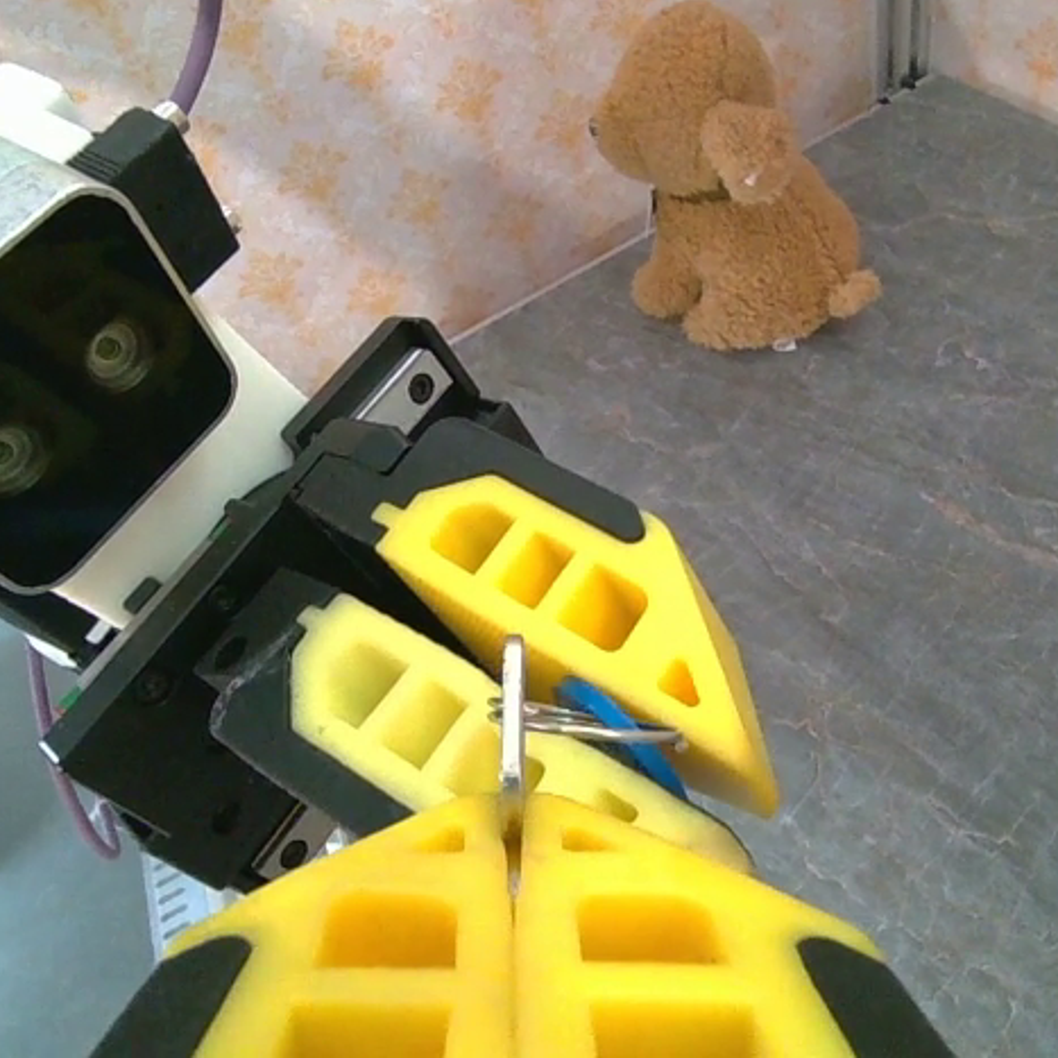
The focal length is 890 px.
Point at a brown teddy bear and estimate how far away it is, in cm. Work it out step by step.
Position in the image: (755, 241)
Endpoints: (635, 42), (786, 344)
Size in pixels = √((786 − 635)² + (344 − 42)²) = 338 px
Physical size ≈ 22.6 cm
Distance = focal length × physical size ÷ size in pixels = 890 × 22.6 ÷ 338 = 59.5 cm
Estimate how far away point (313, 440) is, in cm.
16.1
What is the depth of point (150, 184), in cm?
11.3
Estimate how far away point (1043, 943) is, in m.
0.389
